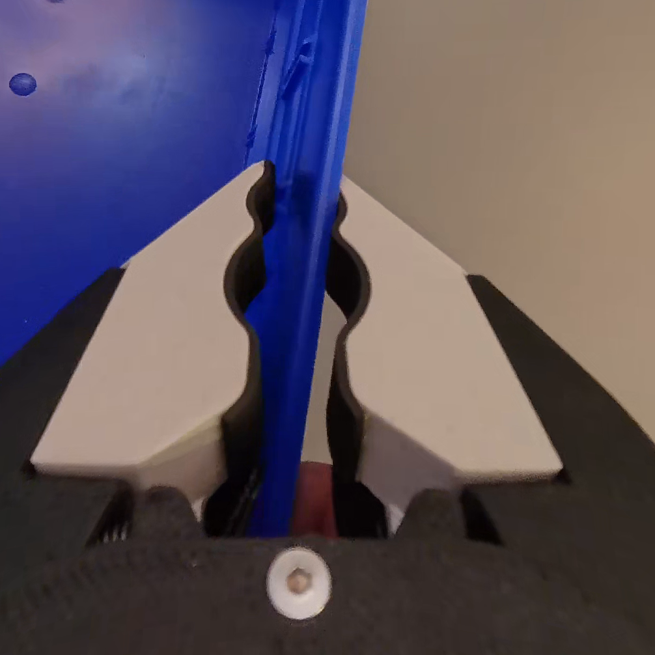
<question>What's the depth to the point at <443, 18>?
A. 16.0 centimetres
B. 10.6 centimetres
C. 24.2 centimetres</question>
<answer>C</answer>
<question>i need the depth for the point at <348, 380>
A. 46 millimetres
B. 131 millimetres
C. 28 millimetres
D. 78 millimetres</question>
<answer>D</answer>
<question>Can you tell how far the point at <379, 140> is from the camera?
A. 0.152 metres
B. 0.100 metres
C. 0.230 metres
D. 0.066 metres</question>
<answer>C</answer>
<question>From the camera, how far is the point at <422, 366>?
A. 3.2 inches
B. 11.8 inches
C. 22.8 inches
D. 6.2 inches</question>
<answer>A</answer>
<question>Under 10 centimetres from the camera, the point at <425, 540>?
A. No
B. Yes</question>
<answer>B</answer>
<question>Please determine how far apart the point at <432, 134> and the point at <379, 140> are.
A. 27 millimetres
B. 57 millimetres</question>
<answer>A</answer>
